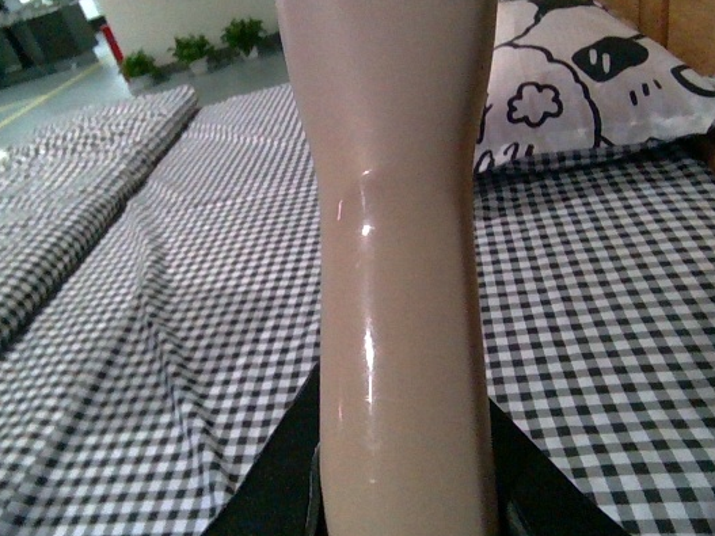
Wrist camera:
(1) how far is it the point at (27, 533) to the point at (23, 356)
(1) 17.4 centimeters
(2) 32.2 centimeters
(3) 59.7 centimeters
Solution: 2
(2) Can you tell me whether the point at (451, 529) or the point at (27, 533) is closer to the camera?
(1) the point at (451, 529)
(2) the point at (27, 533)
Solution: 1
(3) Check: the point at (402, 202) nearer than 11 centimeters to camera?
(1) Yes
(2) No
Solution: 1
